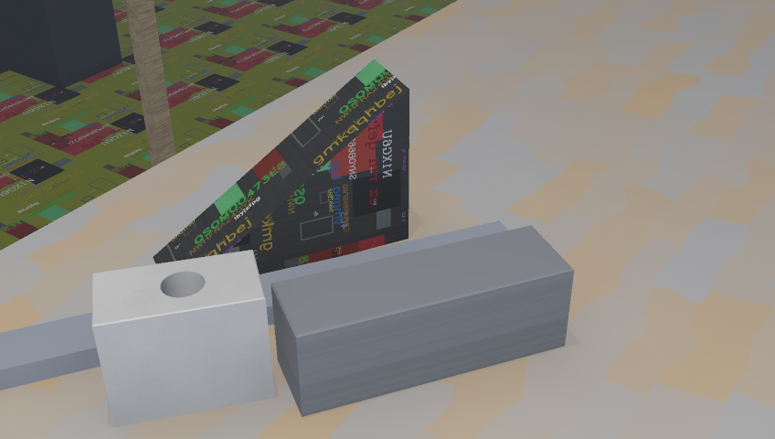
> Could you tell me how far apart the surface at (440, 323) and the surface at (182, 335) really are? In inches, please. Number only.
4
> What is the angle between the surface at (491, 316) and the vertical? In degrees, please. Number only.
0
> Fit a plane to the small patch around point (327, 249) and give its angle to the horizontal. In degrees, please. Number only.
90
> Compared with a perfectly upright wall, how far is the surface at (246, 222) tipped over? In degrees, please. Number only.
56
